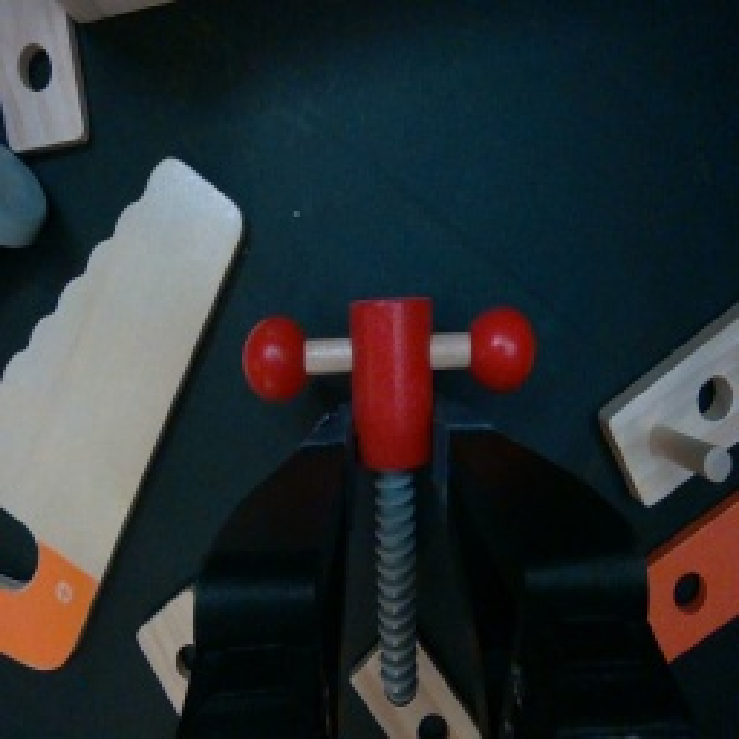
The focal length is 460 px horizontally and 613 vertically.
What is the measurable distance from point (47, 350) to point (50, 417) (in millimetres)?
19

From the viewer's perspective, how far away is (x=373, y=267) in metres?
0.17

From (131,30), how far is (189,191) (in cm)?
4.7

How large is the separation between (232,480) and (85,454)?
0.184 feet

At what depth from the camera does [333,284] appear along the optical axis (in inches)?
6.67

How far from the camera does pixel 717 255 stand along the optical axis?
0.533 ft

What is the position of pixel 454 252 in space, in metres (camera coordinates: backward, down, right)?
(-0.167, -0.032, 0.030)

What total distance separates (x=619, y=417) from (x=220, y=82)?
0.17m

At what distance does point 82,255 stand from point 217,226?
5.3 cm

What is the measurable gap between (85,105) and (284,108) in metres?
0.07

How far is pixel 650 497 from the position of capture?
16.3 cm

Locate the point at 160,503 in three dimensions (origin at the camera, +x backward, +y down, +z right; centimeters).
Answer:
(-17.8, 4.0, -8.4)

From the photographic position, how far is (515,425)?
167 millimetres

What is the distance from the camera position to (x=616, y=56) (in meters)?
0.16

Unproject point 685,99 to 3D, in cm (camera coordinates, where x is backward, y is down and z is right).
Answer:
(-15.9, -7.1, 11.1)

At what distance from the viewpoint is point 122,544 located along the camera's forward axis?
7.10 inches

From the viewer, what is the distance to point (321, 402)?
170 millimetres

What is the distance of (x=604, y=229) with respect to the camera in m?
0.16
